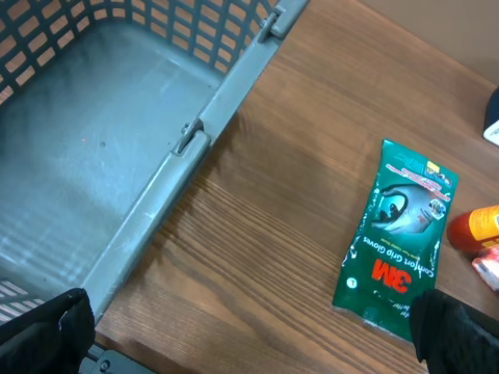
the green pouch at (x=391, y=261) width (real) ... 12.5cm
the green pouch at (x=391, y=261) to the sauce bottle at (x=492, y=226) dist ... 14.5cm
